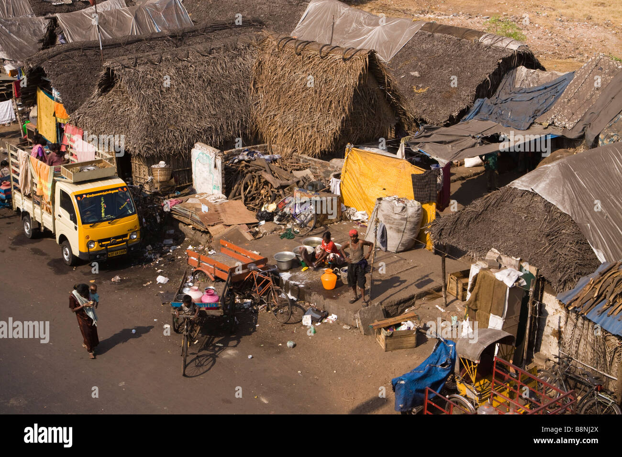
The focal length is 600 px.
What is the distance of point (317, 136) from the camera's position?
1814 cm

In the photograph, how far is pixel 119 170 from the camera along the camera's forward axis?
19156 mm

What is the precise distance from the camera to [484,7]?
3762 centimetres

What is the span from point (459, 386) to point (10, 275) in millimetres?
10945

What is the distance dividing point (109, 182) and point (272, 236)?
4.38 metres

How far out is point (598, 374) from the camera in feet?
31.6

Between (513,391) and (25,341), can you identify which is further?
(25,341)

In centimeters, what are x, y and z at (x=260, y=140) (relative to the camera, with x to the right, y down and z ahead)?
(-171, -299, 2016)

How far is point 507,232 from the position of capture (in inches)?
445

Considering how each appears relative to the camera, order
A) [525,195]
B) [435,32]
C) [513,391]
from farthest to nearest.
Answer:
[435,32]
[525,195]
[513,391]

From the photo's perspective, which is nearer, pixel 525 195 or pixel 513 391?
pixel 513 391

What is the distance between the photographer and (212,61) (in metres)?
19.9

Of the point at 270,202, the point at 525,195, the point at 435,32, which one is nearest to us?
the point at 525,195

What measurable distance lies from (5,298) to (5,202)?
627 centimetres

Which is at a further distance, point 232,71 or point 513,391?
point 232,71

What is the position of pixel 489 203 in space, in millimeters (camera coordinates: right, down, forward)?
(3531, -487, 11773)

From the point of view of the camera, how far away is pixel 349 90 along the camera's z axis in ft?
57.4

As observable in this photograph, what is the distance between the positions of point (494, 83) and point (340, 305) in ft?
40.4

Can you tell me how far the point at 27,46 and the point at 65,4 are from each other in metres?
5.56

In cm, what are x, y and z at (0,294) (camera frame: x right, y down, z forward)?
(-703, 150, 1348)

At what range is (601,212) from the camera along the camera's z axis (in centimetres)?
1129

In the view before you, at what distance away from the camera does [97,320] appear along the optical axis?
38.5 feet

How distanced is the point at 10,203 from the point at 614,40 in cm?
3068
